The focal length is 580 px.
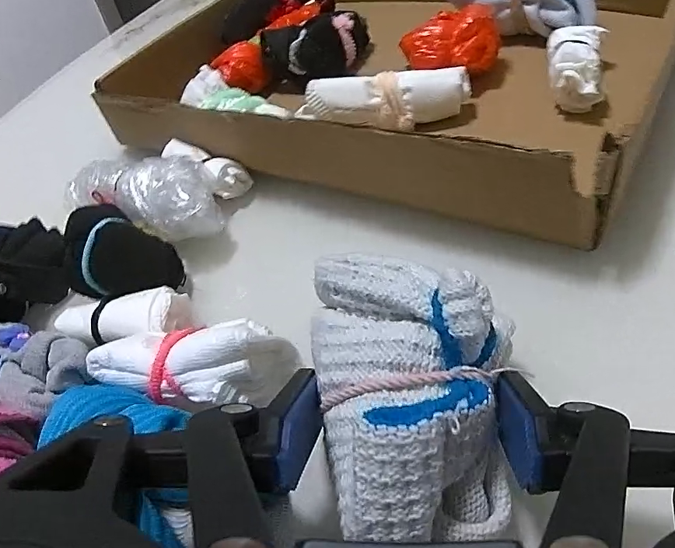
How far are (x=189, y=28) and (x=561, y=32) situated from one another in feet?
0.84

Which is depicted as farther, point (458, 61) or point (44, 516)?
point (458, 61)

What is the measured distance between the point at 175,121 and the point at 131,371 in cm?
15.2

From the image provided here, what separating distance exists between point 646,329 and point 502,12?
212 mm

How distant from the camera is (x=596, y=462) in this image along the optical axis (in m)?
0.07

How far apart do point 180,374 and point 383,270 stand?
0.263 ft

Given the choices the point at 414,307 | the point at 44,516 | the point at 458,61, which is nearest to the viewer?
the point at 44,516

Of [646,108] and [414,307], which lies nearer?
[414,307]

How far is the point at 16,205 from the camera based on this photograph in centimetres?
37.8

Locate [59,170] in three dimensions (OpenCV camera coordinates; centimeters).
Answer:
(-21.0, -7.4, 39.4)

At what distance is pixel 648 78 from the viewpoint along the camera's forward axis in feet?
0.57

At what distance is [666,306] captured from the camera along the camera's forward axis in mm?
167

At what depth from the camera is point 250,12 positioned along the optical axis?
363 mm

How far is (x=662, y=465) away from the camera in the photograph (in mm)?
79

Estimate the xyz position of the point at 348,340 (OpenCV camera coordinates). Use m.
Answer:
(0.002, 0.015, 0.130)

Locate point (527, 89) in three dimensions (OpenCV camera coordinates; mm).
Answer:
(95, -93, 271)

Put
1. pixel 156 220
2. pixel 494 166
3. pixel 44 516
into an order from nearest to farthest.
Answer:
pixel 44 516
pixel 494 166
pixel 156 220

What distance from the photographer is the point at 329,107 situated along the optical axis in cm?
26.3

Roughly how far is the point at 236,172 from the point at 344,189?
0.06 metres

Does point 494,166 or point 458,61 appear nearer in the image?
point 494,166

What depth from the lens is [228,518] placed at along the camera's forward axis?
67 millimetres

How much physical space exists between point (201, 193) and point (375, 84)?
9.4 centimetres

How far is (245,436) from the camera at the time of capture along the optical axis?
4.04 inches
